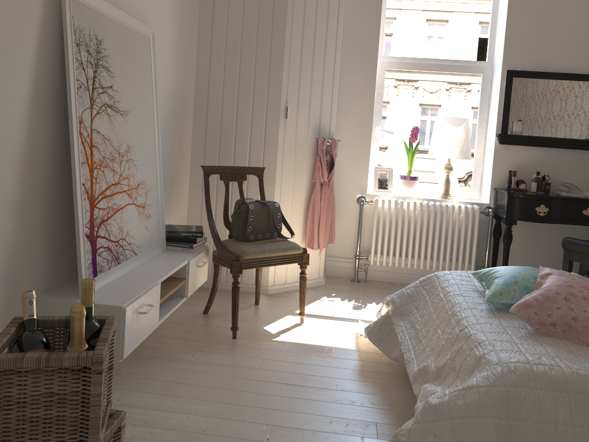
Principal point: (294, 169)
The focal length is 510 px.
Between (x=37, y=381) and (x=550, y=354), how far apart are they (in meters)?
1.40

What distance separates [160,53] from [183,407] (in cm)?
183

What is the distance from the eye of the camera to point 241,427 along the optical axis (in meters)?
1.90

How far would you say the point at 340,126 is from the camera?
160 inches

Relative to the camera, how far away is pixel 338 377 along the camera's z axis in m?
2.36

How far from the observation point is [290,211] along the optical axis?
11.8ft

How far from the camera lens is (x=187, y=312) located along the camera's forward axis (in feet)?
10.0

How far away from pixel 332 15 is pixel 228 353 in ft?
7.90

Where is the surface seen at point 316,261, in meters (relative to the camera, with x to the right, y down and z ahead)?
(0.16, 0.69, 3.80)

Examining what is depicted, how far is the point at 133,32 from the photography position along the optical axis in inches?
95.0

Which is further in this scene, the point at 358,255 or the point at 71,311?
the point at 358,255

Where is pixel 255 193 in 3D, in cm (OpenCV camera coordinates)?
(-27, 16, 351)

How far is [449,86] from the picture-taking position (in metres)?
4.21

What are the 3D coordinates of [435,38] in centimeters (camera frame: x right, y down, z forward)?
(118, -109, 423)

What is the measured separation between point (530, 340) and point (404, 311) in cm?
83

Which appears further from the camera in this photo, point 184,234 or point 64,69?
point 184,234

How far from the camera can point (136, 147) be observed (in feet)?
7.88

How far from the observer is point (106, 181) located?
2.10 meters

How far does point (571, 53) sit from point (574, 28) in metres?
0.18

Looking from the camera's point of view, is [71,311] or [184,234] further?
[184,234]

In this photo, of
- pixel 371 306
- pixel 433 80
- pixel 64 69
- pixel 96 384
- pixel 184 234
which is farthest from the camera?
pixel 433 80

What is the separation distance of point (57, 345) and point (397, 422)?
132 cm

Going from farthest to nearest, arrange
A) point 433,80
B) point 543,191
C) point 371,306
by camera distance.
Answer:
point 433,80, point 543,191, point 371,306
